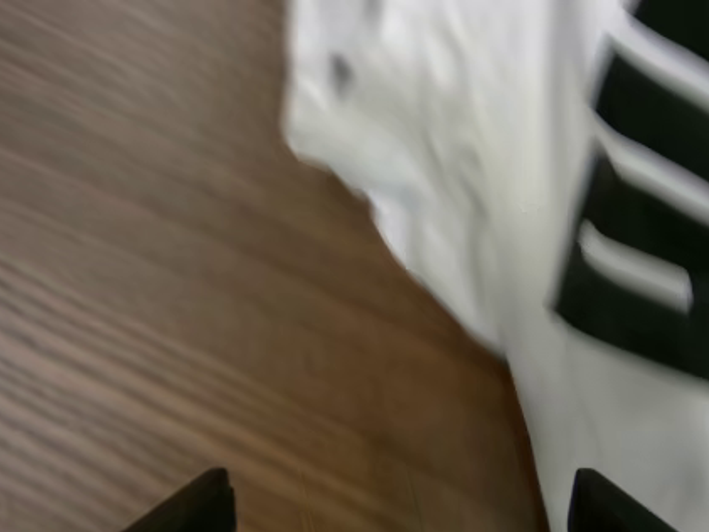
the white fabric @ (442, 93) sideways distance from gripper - 0.01 m right
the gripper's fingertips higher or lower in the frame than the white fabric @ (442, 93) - lower
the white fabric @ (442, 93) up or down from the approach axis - up
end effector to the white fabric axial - 0.10 m
